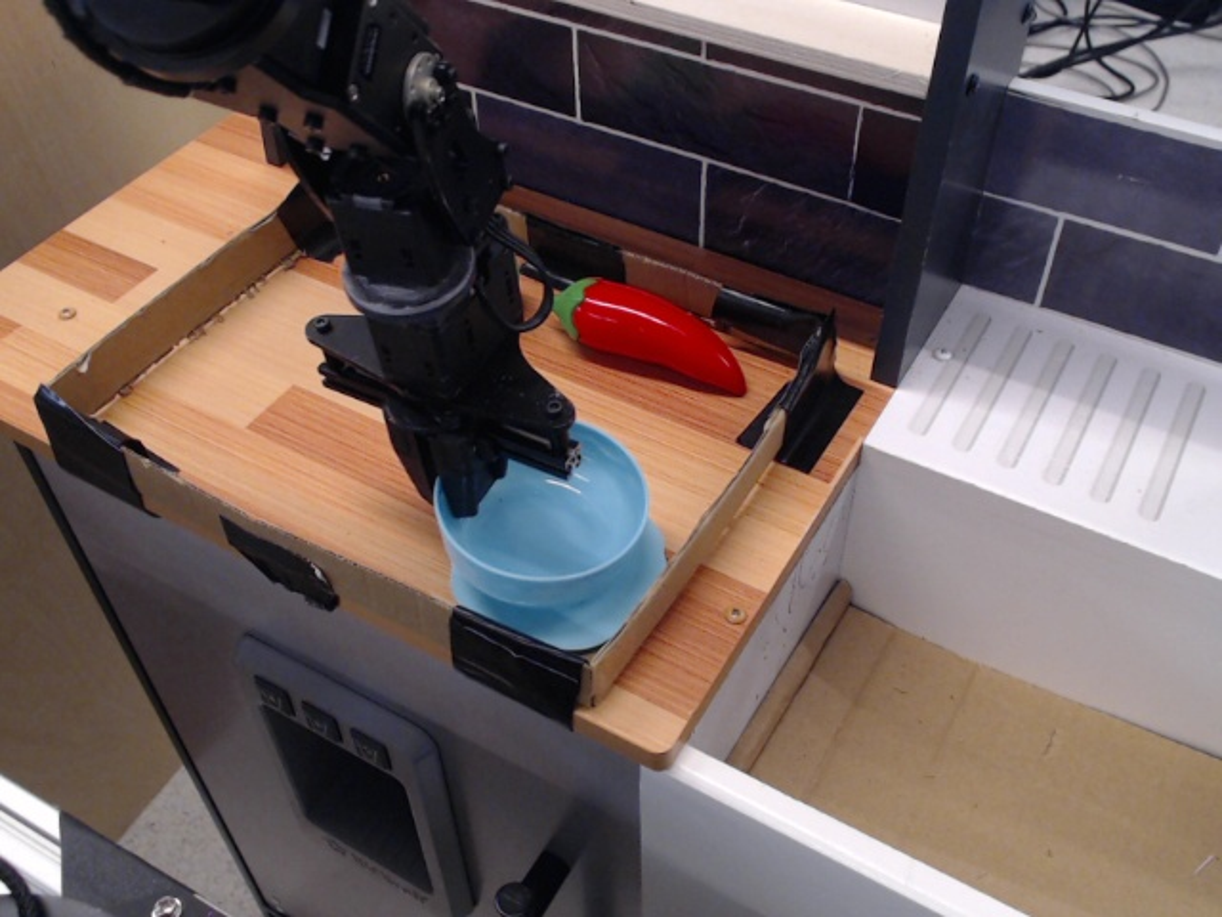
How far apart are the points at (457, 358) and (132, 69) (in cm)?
13.4
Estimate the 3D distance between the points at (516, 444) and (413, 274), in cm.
7.5
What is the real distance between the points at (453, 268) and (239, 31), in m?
0.13
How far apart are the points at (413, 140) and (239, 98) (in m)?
0.05
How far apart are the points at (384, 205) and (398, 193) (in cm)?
0.5
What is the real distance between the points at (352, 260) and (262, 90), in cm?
8.8
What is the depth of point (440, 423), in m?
0.40
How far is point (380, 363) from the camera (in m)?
0.38
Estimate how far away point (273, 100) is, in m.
0.25
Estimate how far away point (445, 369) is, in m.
0.36
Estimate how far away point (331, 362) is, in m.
0.41
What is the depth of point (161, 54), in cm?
21.7
